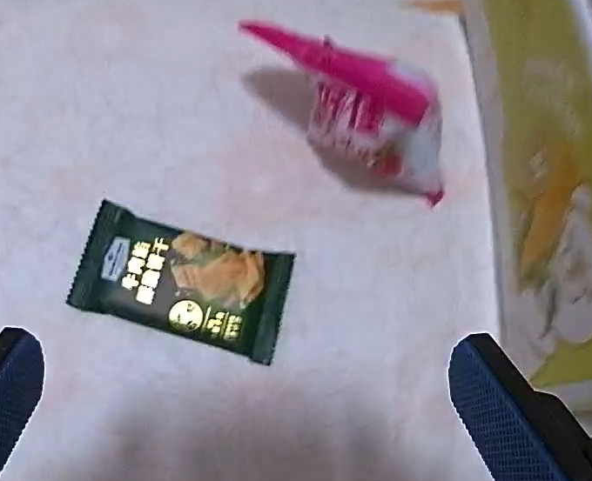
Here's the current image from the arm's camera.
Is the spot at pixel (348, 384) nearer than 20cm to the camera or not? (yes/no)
no
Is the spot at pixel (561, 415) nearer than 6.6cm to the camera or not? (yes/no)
no
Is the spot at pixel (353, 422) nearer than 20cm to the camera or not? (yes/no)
no
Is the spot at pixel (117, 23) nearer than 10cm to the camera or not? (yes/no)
no
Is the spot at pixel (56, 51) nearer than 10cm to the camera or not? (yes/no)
no
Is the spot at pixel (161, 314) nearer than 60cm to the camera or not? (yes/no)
yes
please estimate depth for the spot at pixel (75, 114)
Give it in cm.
The spot at pixel (75, 114) is at a depth of 26.2cm.
